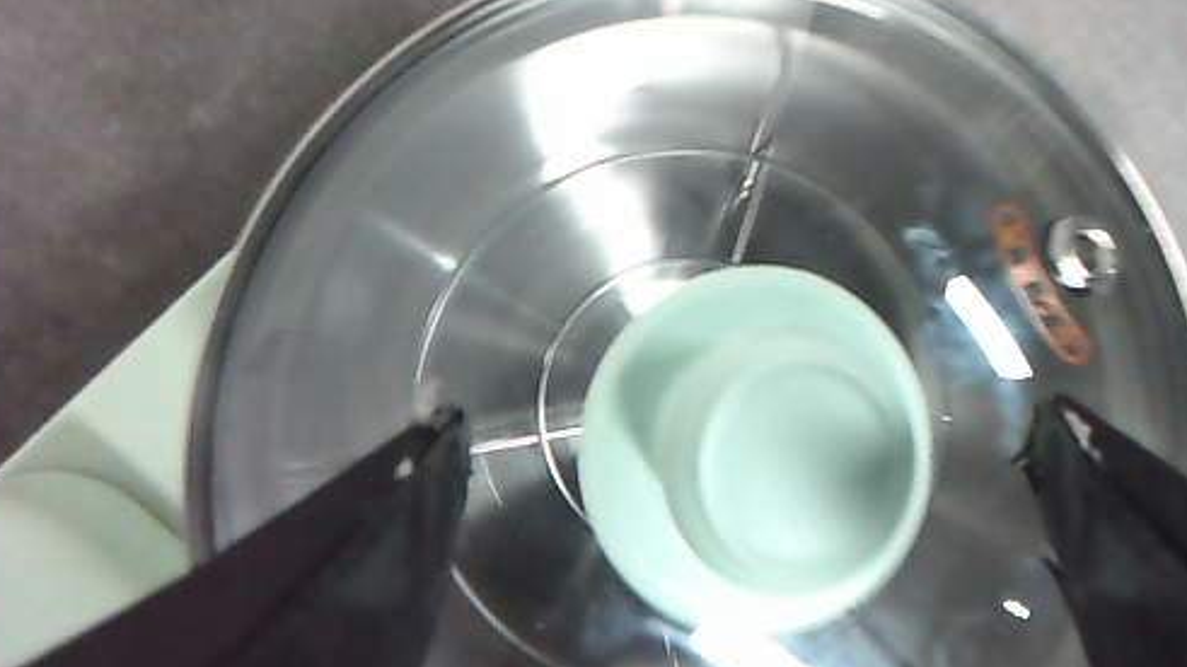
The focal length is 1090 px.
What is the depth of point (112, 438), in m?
0.232
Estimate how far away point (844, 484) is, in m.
0.130
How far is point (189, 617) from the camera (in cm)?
8.1
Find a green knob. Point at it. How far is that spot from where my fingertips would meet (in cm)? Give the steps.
Where the fingertips would meet: at (766, 436), depth ≈ 12.3 cm
Green knob: at (765, 443), depth ≈ 12.8 cm
Forward = object depth − fingertip depth = 12.8 − 12.3 = 0.5 cm
Right of the fingertips ≈ 0.0 cm
Down from the fingertips ≈ 0.2 cm
Straight-line distance = √(forward² + right² + down²) = √(0.5² + 0.0² + 0.2²) = 0.5 cm
